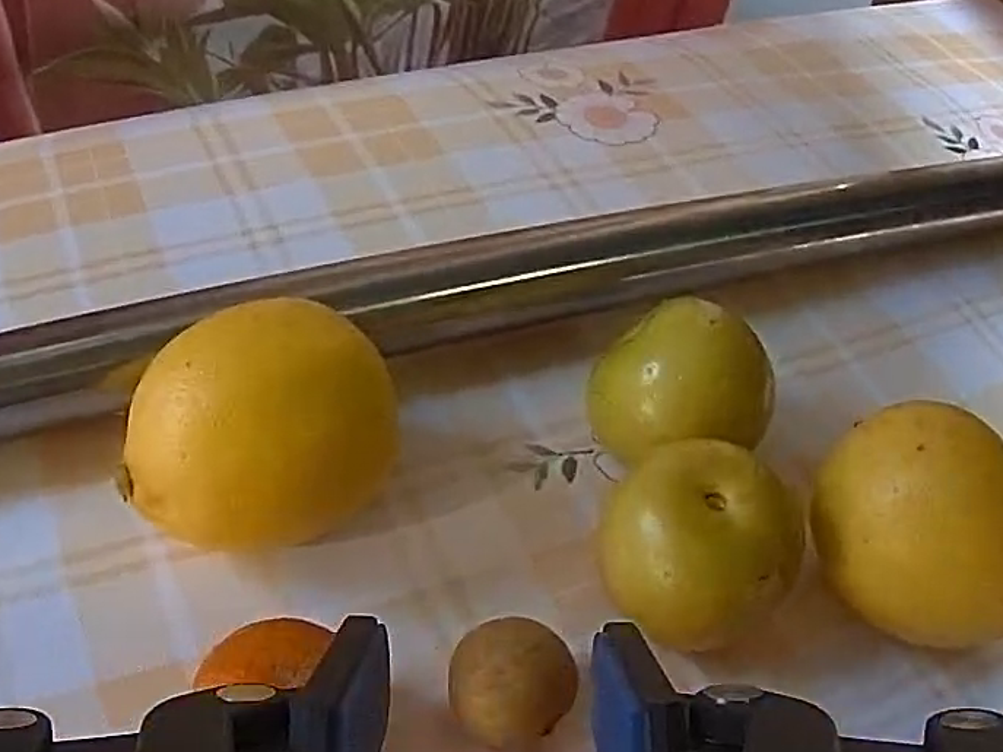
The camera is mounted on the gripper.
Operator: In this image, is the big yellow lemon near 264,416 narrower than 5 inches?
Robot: yes
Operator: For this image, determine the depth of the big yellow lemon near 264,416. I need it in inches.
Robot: 8.8
